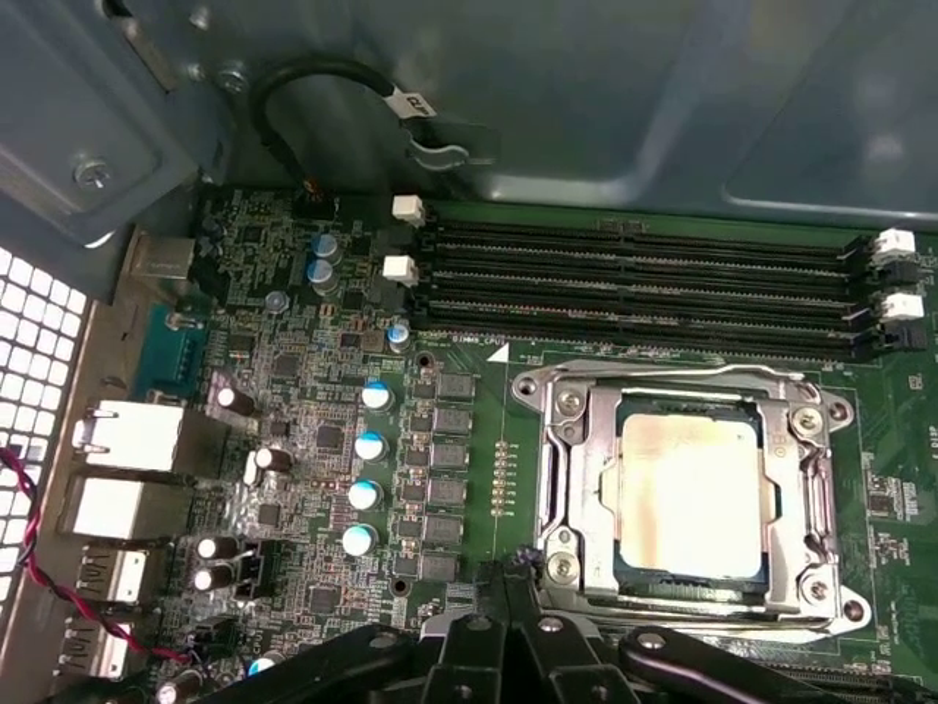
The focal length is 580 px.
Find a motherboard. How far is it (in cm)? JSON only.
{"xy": [399, 439], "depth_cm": 17.6}
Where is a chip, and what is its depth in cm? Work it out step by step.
Location: (441, 528)
Opposite edges: (424, 530), (462, 530)
Apparent size = 462 - 424 = 38 px
Real size: about 1.1 cm
Distance from the camera = focal length * real size / apparent size = 580 * 1.1 / 38 = 16.8 cm
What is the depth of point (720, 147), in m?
0.163
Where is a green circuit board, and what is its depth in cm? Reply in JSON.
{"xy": [304, 360], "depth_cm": 18.4}
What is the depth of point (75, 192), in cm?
12.5
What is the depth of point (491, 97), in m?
0.155
